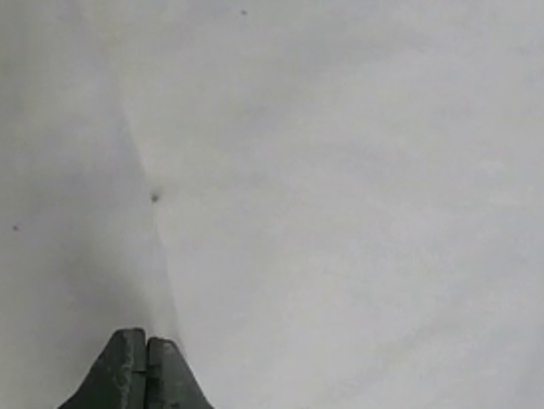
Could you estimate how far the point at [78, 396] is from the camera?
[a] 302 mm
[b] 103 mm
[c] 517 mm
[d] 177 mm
b
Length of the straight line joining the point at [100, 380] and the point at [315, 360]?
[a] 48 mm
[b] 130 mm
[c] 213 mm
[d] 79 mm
b
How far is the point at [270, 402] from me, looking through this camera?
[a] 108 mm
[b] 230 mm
b
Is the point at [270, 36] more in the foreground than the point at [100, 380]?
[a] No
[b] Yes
a
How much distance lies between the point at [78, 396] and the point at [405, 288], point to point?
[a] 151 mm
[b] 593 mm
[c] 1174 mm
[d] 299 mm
a
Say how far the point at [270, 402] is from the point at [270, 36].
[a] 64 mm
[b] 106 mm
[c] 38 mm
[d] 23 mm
b
